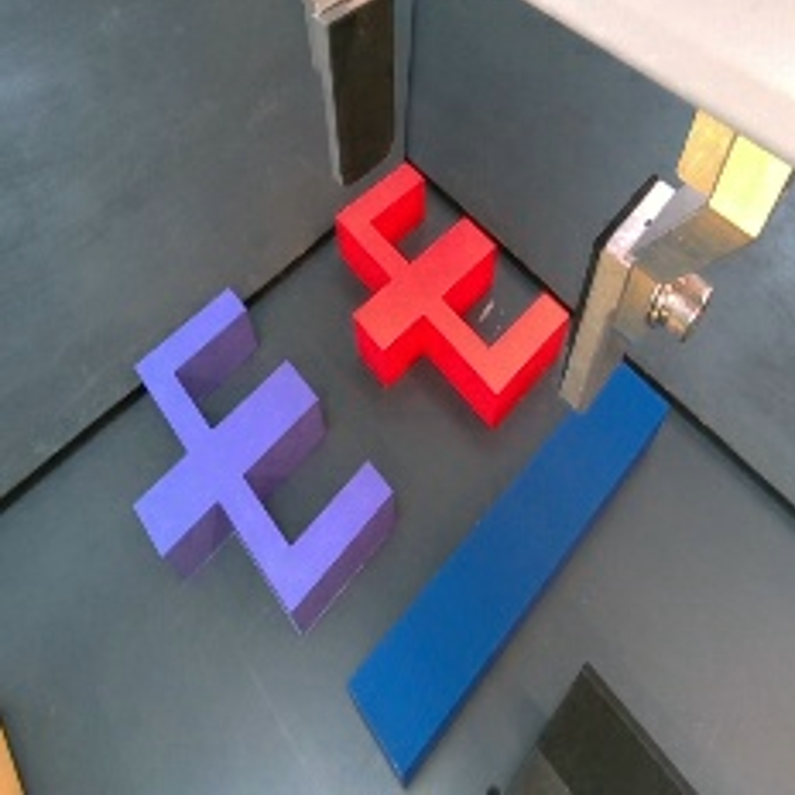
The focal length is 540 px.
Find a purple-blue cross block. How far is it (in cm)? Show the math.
Position in the image: (224, 481)
Edge pixels: (145, 360), (335, 594)
Apparent span = √((335 − 145)² + (594 − 360)²) = 301 px
Actual span ≈ 15.6 cm
Distance from the camera = focal length × actual span ÷ apparent span = 540 × 15.6 ÷ 301 = 28.0 cm
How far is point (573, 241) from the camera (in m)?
0.361
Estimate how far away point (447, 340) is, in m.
0.330
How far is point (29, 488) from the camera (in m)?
0.315
